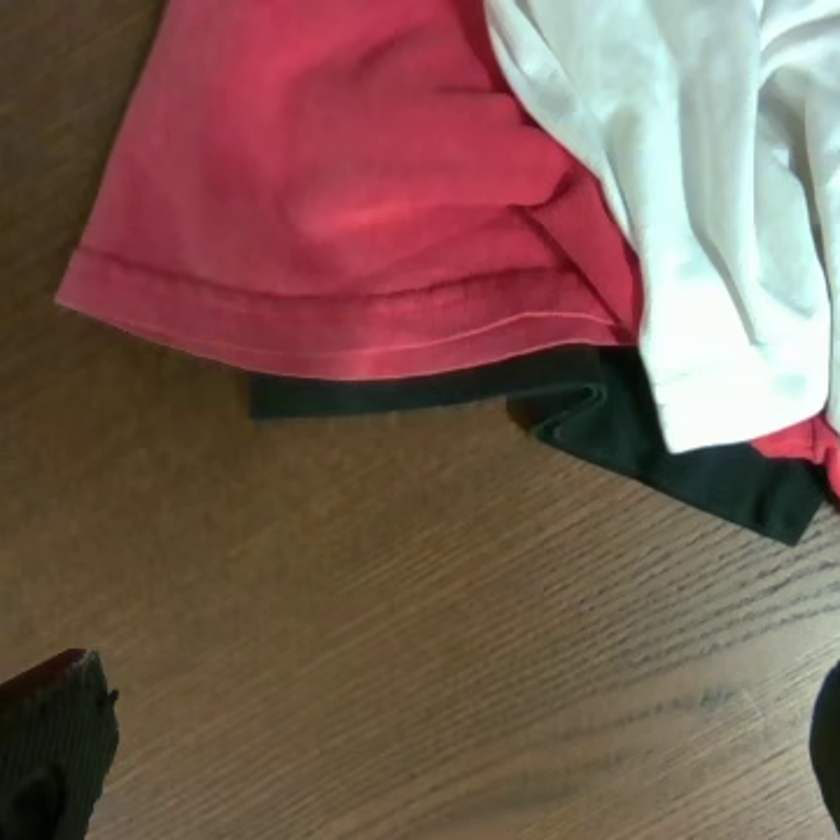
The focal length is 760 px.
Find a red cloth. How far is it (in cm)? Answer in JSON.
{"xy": [341, 234], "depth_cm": 19.6}
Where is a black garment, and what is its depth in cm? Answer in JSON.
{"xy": [575, 388], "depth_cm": 19.3}
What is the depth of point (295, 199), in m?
0.19
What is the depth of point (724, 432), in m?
0.19
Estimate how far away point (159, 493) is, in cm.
20.8
